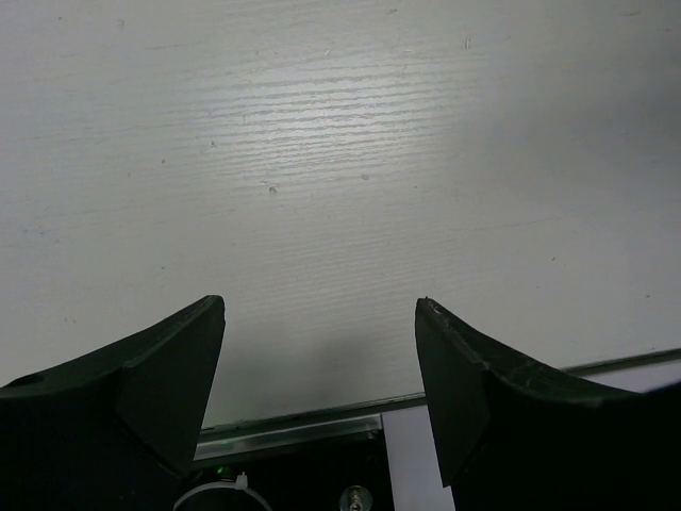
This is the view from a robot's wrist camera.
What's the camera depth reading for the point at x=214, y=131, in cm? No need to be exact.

24 cm

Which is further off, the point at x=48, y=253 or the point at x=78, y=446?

the point at x=48, y=253

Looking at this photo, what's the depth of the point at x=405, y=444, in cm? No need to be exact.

25 cm

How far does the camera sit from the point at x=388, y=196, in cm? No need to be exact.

24 cm

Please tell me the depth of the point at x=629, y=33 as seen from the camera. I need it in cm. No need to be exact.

25 cm

